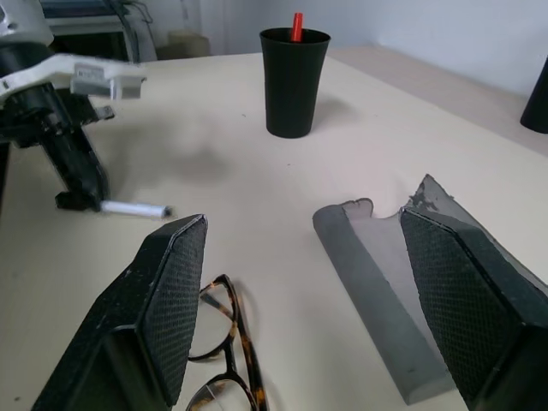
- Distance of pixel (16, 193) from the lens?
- 31.9cm
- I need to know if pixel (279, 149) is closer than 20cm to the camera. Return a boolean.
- False
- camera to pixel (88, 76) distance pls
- 23.9cm
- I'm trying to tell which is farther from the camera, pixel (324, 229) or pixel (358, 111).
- Pixel (358, 111)
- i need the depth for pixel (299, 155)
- 38.8cm
